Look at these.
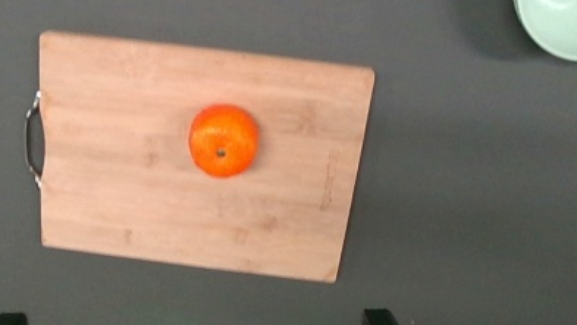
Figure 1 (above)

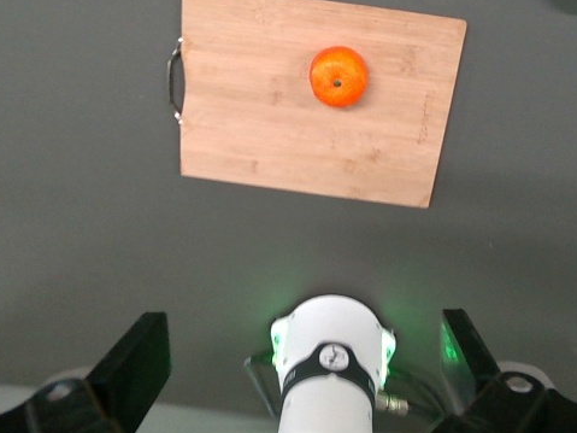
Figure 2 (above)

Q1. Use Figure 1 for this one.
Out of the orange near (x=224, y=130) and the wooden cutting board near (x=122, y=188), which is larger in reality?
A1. wooden cutting board

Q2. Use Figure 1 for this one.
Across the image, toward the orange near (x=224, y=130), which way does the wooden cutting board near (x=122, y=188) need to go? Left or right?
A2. right

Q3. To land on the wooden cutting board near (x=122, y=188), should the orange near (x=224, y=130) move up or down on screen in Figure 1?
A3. down

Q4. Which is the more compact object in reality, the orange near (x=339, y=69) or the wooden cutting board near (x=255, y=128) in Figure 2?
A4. orange

